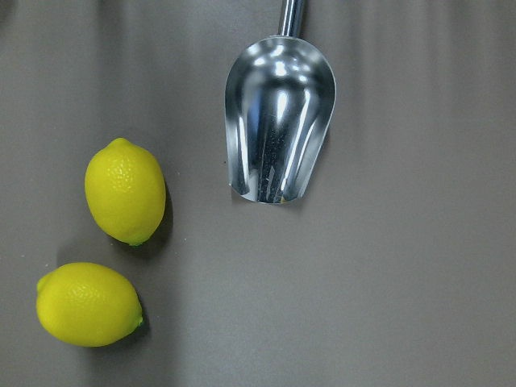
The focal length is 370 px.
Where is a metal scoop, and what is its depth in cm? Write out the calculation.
Location: (280, 86)
Endpoints: (280, 21), (280, 202)
Apparent size = 202 - 21 = 181 px
Real size ≈ 16.3 cm
Depth = focal length × real size / apparent size = 370 × 16.3 / 181 = 33.3 cm
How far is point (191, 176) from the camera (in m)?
0.366
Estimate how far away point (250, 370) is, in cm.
37.0
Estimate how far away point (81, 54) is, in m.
0.362
